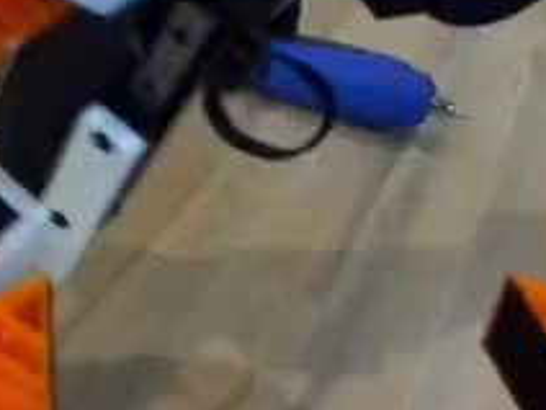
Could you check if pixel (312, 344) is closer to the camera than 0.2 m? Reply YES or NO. NO
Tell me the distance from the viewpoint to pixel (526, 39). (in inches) Around 32.7 in.
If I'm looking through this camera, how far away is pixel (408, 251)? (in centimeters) Its depth is about 53.1 cm.
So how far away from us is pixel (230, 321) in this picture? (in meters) About 0.447 m.
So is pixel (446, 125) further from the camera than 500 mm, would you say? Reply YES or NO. YES
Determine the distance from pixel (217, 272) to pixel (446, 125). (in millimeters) Approximately 251 mm.
